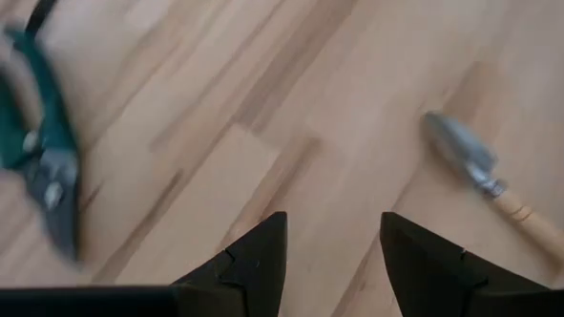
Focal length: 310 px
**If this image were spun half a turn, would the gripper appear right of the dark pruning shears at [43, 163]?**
no

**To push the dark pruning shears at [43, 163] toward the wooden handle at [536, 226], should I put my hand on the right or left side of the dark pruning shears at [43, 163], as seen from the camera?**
left

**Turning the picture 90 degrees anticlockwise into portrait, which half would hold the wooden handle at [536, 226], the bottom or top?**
top

